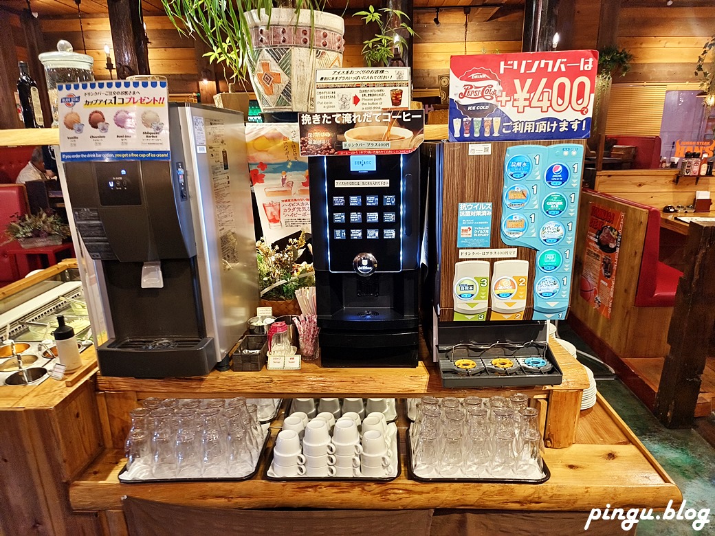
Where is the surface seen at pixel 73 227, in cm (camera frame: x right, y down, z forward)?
(-77, -11, 126)

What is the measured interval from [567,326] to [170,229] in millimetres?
3969

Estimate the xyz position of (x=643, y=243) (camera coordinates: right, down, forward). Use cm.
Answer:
(197, -17, 320)

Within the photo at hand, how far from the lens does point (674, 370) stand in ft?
8.96

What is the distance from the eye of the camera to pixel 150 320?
1.40 meters

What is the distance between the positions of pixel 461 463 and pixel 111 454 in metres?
1.15

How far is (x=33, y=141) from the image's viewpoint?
131 cm

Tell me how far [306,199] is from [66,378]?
1042 mm

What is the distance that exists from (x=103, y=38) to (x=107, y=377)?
5998mm

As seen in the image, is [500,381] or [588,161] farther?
[588,161]

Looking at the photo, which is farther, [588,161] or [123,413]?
[588,161]

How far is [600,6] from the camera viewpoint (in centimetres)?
522

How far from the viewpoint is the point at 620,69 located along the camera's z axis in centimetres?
499

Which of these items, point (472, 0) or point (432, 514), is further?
point (472, 0)

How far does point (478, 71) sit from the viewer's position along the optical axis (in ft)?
3.85

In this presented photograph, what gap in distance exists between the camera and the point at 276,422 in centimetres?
174

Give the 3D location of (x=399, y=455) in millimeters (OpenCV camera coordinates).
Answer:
(138, 623, 1545)

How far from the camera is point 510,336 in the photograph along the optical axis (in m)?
1.42

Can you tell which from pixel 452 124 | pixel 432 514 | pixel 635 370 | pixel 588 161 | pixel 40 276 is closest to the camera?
pixel 452 124

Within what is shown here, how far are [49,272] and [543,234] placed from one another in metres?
2.65

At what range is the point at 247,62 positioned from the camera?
163cm

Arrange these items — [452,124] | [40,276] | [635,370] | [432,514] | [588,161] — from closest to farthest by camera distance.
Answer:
[452,124] < [432,514] < [40,276] < [635,370] < [588,161]

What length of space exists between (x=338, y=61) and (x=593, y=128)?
4201mm
